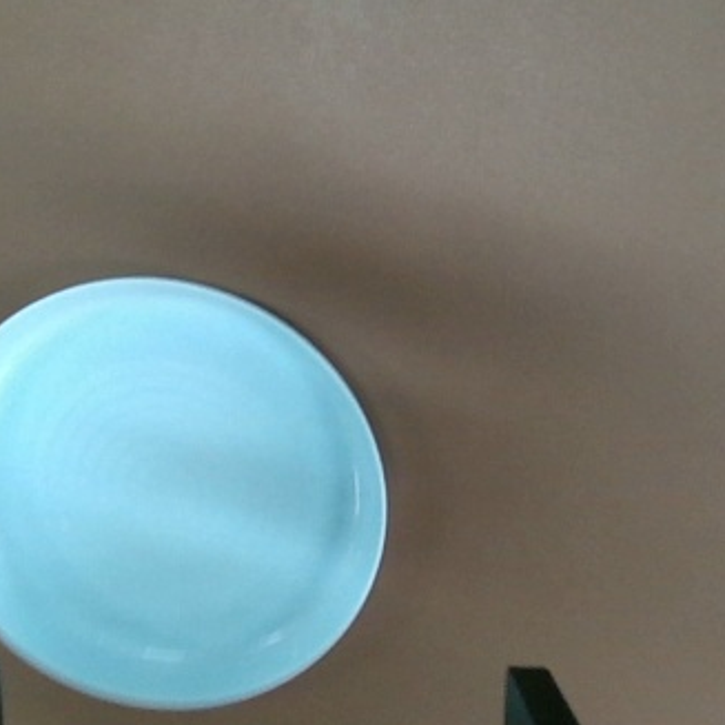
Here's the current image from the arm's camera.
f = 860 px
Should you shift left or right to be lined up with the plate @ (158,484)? left
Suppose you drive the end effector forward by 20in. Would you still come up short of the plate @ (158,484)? No.
